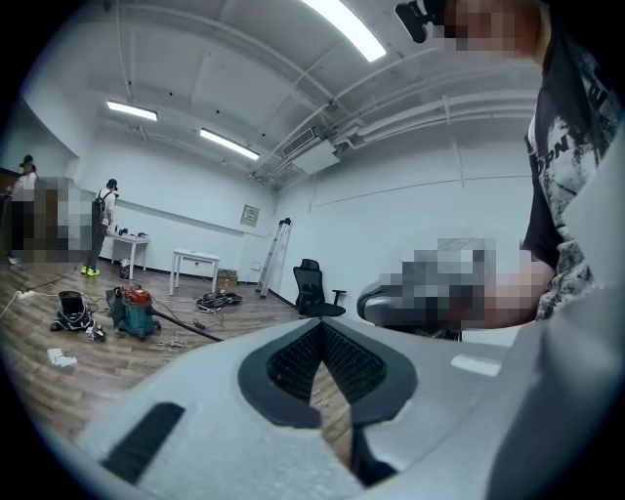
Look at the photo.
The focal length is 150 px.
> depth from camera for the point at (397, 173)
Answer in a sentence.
I'd say 1.79 m.
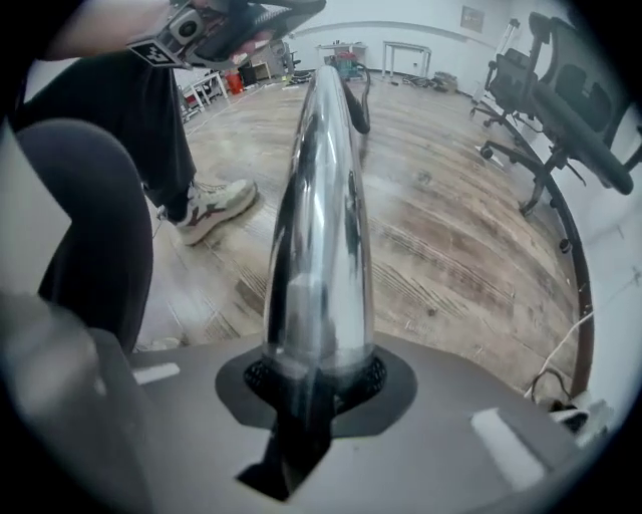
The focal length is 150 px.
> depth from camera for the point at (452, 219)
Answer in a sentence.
I'd say 0.33 m.
